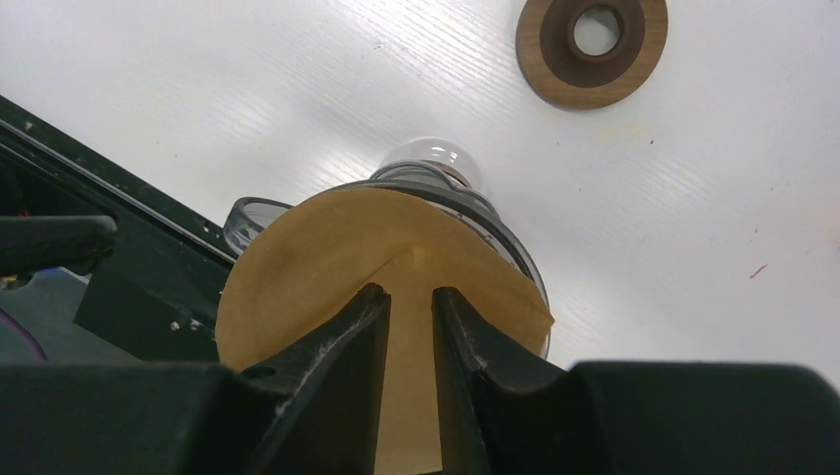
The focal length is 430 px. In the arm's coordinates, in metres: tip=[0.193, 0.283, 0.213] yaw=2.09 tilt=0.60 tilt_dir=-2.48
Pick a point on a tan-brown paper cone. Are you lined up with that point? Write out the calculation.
Tan-brown paper cone: pixel (363, 237)
Spot straight below the gripper: (409, 287)
Offset right in the image ≈ -0.013 m
Offset up in the image ≈ 0.022 m
Image right, in the arm's axes = (cos(yaw), sin(yaw)) = (cos(2.09), sin(2.09)) = (-0.496, 0.868)
Image up, in the arm's axes = (-sin(yaw), cos(yaw)) = (-0.868, -0.496)
Move = offset right * image right + offset up * image up = -0.013 * (-0.496, 0.868) + 0.022 * (-0.868, -0.496) = (-0.013, -0.022) m
New position = tip + move = (0.193, 0.283) + (-0.013, -0.022) = (0.180, 0.261) m
Length of the move = sqrt((-0.013)^2 + (-0.022)^2) = 0.026 m
Lined up (within 0.02 m)? 0.026 >= 0.02, so no
